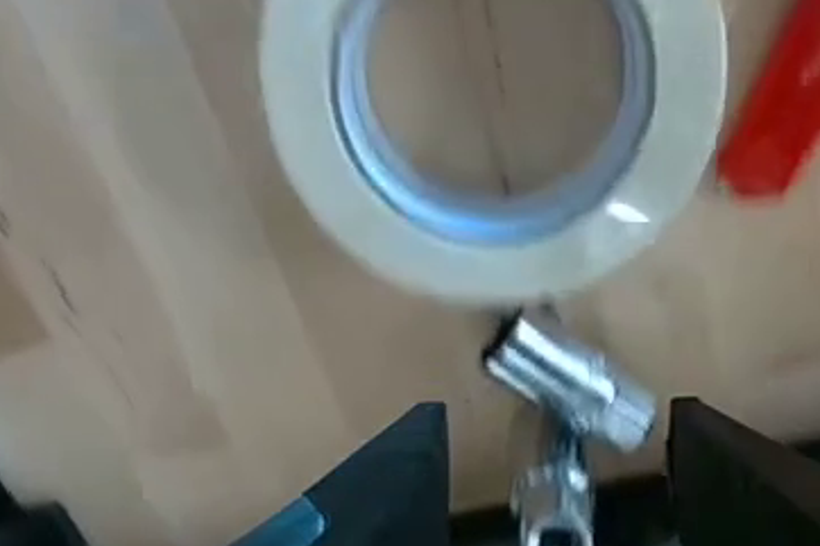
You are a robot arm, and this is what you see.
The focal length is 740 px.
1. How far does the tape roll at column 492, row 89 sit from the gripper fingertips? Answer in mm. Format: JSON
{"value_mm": 137}
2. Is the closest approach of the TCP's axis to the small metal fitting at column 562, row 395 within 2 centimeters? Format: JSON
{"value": false}
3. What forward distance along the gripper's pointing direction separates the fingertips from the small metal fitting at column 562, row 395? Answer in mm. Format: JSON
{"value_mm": 117}
